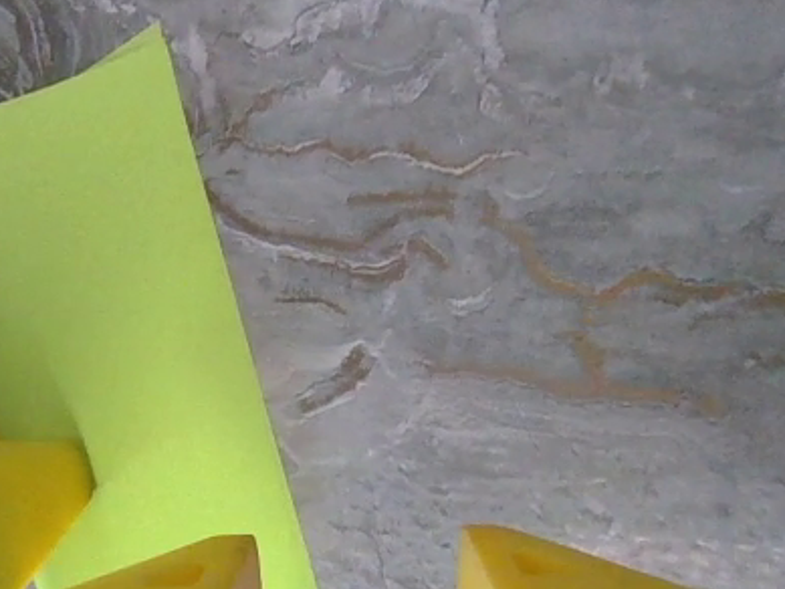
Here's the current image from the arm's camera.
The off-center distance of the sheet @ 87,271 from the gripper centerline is 6.5 centimeters to the left.
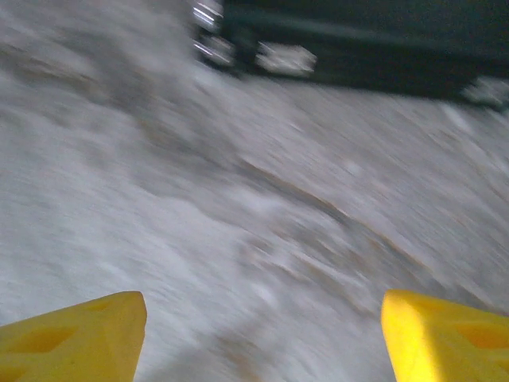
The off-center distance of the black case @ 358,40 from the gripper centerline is 6.4 centimeters to the right.
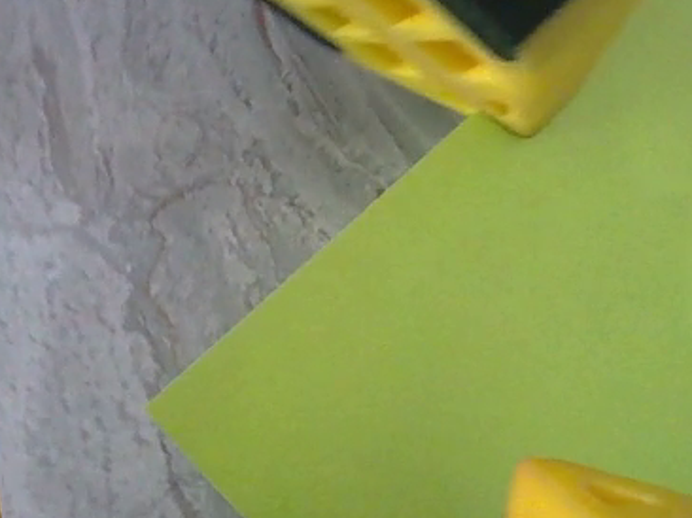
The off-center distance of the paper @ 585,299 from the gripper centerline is 5.6 centimeters to the right.
